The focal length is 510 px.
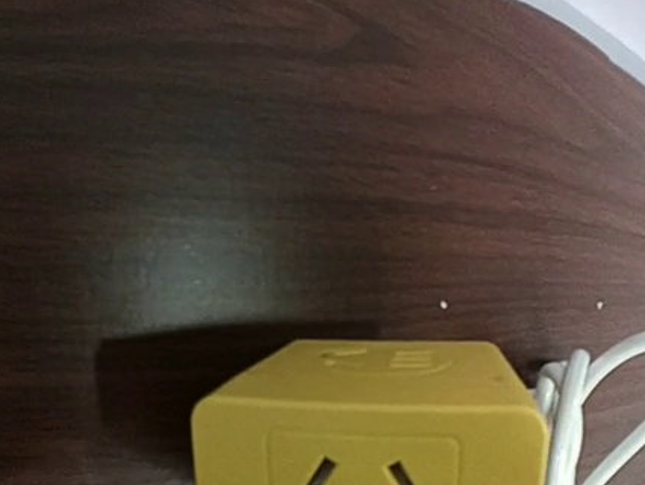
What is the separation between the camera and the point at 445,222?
0.170m

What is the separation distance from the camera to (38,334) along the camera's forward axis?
0.345 ft

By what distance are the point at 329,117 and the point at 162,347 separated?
0.080m

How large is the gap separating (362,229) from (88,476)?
0.104 meters

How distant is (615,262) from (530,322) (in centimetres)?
8.2

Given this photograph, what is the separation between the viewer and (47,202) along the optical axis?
0.353ft

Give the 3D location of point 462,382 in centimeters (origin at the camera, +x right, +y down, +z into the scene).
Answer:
(2.5, 2.5, 8.6)

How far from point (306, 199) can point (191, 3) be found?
6.4 centimetres

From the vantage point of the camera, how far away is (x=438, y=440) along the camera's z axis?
7.2 cm

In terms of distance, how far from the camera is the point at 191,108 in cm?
12.7

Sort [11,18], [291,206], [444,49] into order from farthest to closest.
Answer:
[444,49] → [291,206] → [11,18]

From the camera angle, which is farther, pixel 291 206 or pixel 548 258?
pixel 548 258

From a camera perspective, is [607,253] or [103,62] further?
[607,253]

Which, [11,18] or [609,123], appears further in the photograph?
[609,123]

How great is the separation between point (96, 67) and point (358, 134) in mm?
78

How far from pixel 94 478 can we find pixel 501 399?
3.87 inches

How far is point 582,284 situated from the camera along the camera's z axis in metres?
0.217

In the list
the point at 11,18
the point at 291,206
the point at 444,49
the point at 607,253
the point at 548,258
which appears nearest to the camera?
the point at 11,18

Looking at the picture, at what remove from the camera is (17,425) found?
10.0cm

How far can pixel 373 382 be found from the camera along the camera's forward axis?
8.8 centimetres

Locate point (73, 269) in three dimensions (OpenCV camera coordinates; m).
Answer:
(-0.059, 0.006, 0.110)

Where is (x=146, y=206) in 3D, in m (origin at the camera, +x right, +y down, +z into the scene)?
(-0.043, -0.009, 0.120)

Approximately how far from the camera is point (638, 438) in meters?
0.163
